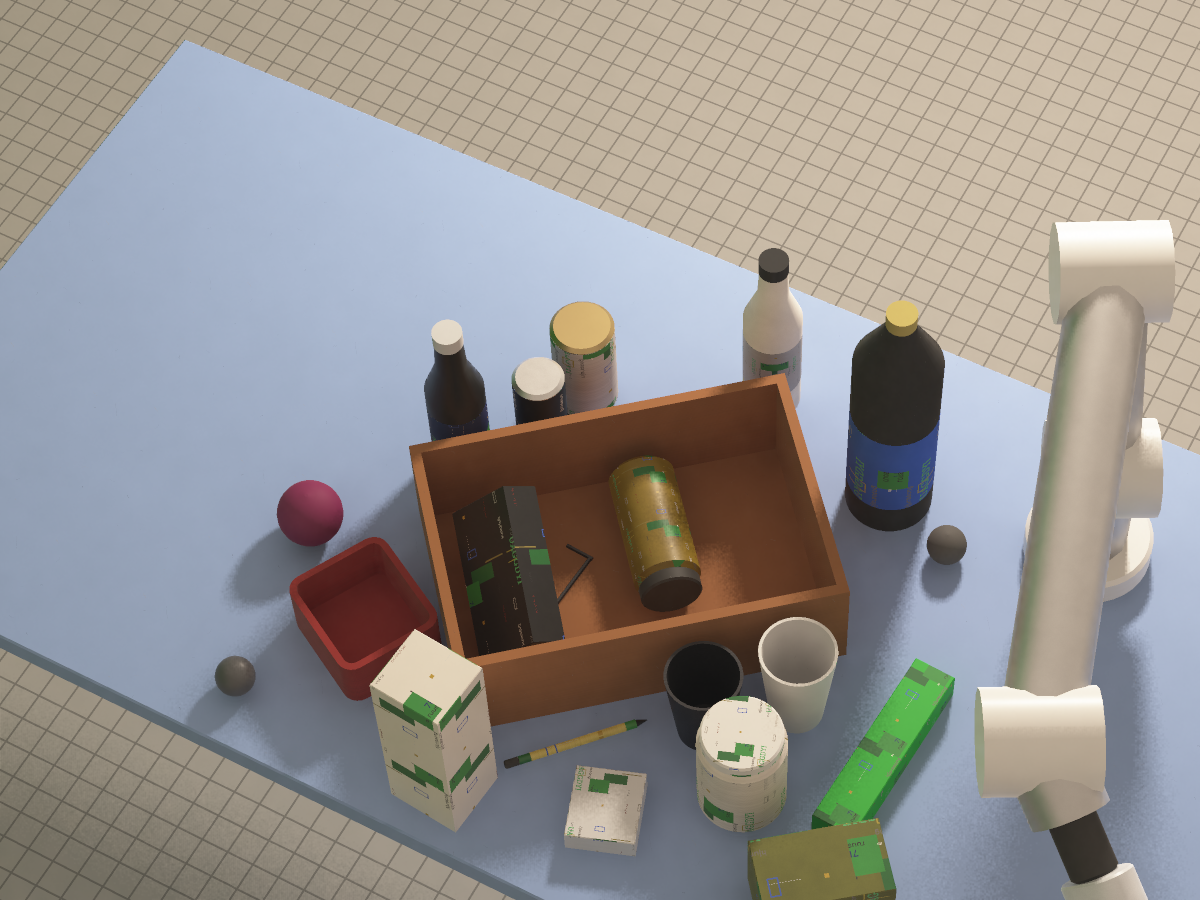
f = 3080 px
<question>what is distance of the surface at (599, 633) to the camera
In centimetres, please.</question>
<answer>The surface at (599, 633) sits about 290 cm away.</answer>
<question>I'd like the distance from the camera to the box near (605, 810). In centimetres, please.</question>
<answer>It's roughly 290 cm from the lens.</answer>
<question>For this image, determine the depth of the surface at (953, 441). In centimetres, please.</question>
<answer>315 cm or so.</answer>
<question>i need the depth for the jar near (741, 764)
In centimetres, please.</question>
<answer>It's about 281 cm away.</answer>
